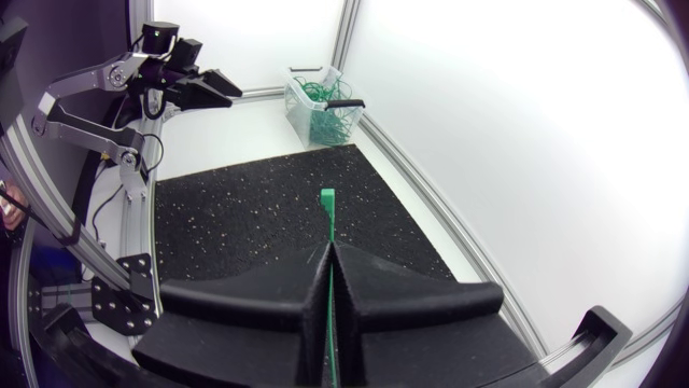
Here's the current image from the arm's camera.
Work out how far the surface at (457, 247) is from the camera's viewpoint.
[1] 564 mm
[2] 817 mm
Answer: 1
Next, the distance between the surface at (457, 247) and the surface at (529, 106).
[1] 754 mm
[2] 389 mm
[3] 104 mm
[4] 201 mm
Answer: 2
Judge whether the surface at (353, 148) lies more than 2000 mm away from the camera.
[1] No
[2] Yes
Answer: 1
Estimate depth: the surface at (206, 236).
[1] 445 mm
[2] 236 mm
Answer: 1
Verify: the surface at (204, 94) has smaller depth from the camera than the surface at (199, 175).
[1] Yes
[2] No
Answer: 1
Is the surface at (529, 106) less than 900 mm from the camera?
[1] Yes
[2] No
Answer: 1
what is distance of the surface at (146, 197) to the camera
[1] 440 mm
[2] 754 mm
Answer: 1
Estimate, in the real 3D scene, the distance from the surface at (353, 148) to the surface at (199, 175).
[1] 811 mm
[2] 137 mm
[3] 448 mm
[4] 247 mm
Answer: 3
